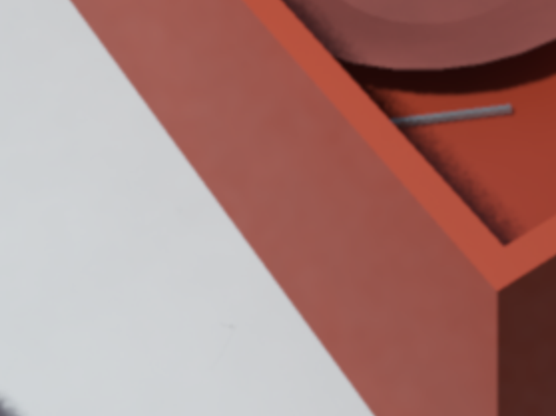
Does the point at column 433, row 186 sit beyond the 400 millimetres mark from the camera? nope
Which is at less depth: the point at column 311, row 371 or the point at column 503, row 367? the point at column 503, row 367
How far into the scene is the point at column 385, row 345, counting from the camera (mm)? approx. 347 millimetres
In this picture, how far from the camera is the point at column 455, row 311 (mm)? approx. 272 millimetres
